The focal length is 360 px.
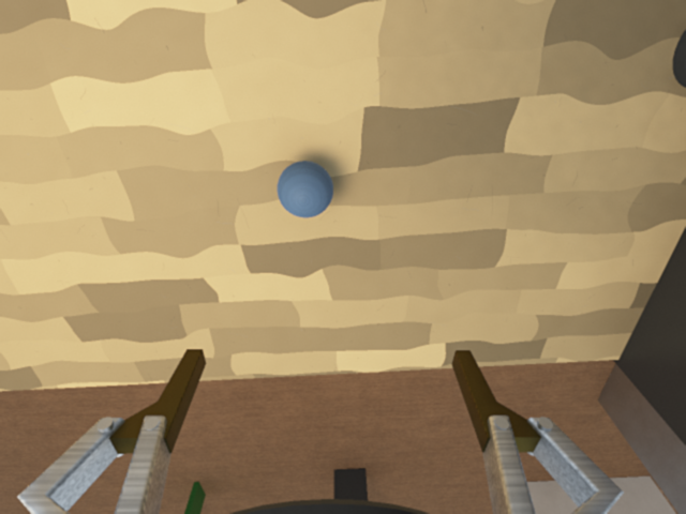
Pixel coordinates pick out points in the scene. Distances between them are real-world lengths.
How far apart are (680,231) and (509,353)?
0.301 m

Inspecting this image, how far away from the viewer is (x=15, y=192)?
1.510 ft

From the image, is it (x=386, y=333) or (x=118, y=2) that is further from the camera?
(x=386, y=333)

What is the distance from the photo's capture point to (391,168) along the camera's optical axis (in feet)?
1.489

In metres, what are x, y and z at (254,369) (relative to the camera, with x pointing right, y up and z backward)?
(-0.156, -0.200, -0.642)

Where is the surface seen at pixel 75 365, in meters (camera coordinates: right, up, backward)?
(-0.462, -0.188, -0.627)

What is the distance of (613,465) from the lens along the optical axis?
205.5 centimetres

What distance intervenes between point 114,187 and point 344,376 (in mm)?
1345

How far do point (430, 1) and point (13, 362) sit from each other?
2.706 feet

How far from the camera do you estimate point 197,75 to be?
39.5 centimetres

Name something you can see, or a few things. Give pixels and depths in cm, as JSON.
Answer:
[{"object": "ball", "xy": [304, 189], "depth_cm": 39.8}]

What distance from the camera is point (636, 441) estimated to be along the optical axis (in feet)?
4.946

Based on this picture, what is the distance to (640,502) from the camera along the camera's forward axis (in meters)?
2.007

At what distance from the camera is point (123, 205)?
1.550 ft

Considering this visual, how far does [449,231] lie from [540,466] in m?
2.189

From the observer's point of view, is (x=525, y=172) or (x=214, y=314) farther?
(x=214, y=314)

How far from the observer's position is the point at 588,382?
1672 mm

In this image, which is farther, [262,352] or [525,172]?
[262,352]
